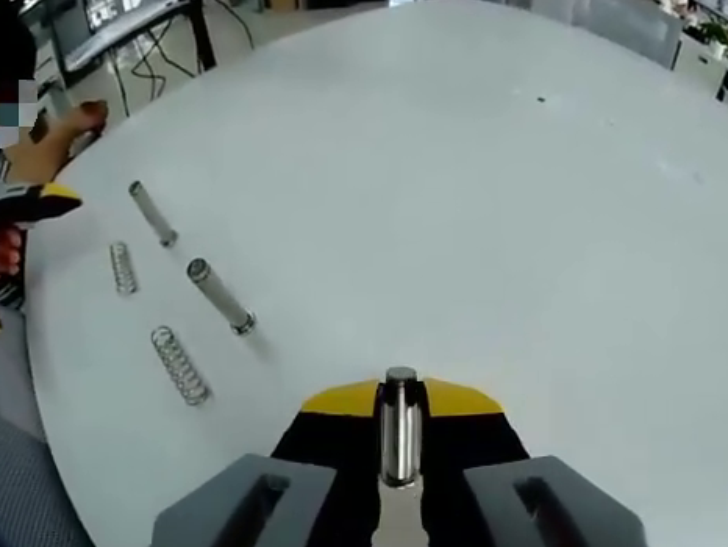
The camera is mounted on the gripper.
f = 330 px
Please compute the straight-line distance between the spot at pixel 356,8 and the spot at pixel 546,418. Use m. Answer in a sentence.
The distance of the spot at pixel 356,8 from the spot at pixel 546,418 is about 4.671 meters.

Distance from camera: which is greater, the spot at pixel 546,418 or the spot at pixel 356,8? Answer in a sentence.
Measured from the camera, the farther of the spot at pixel 546,418 and the spot at pixel 356,8 is the spot at pixel 356,8.

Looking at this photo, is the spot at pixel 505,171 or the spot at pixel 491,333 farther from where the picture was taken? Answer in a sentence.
In this photo, of the spot at pixel 505,171 and the spot at pixel 491,333, the more distant one is the spot at pixel 505,171.

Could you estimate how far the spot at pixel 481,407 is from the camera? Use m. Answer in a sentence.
From where the picture was taken, the spot at pixel 481,407 is about 0.089 meters away.

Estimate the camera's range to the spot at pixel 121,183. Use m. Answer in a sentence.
The spot at pixel 121,183 lies at roughly 0.290 meters from the camera.

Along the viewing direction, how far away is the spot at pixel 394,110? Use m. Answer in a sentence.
The depth at the spot at pixel 394,110 is 0.306 meters.

